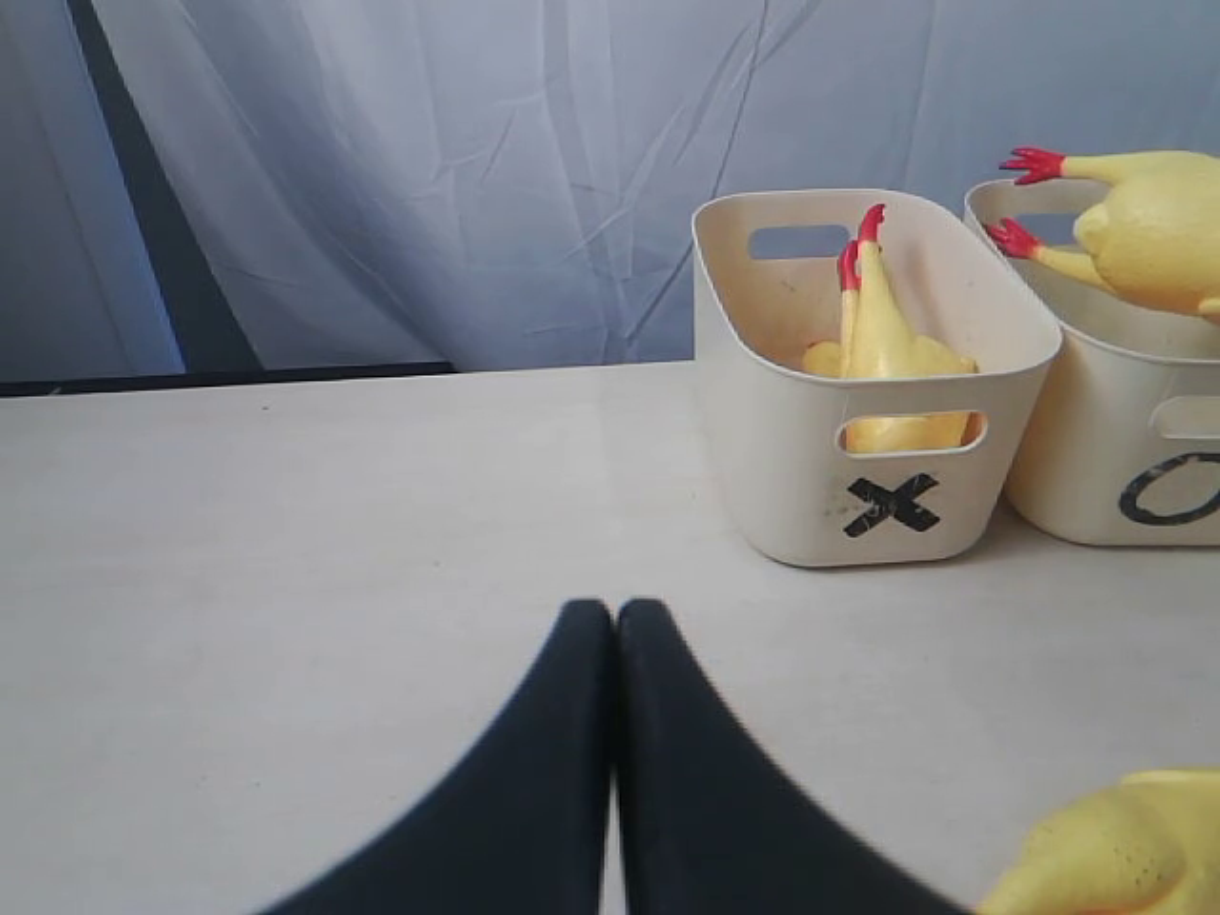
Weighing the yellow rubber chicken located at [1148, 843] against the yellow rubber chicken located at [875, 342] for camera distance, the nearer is the yellow rubber chicken located at [1148, 843].
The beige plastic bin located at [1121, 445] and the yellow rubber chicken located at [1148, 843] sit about 9.9 inches from each other.
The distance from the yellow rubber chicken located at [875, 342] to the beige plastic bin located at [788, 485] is 4.6 inches.
